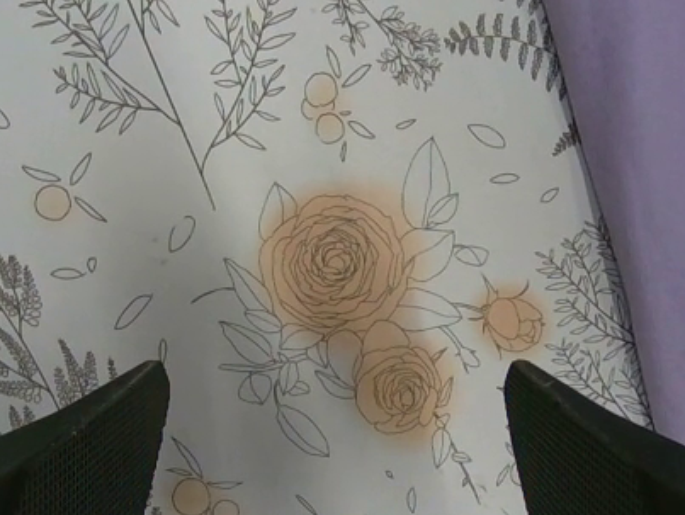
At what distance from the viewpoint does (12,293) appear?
0.568ft

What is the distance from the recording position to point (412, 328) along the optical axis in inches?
7.62

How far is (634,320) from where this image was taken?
0.670ft

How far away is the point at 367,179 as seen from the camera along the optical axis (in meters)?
0.188

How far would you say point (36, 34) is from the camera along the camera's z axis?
0.170m

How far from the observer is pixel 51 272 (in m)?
0.174

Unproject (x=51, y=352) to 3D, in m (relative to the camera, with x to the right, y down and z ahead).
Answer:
(-0.077, 0.025, 0.176)

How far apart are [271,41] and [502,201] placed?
79 millimetres

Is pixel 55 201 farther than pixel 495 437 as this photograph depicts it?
No

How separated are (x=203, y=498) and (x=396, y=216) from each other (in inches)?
3.82

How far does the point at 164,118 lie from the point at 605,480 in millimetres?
137

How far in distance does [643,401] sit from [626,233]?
2.19 inches

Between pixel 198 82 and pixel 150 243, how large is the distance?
0.045 meters

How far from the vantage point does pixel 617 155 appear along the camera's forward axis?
0.193 metres

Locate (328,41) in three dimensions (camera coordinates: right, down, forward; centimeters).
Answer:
(-0.4, -5.8, 18.4)

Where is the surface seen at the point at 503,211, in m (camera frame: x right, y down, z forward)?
(0.047, -0.013, 0.196)

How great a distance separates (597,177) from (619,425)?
0.111m

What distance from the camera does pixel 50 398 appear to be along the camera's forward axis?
176mm

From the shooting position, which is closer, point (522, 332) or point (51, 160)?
point (51, 160)

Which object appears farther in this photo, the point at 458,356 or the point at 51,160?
the point at 458,356

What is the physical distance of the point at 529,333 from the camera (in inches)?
7.90
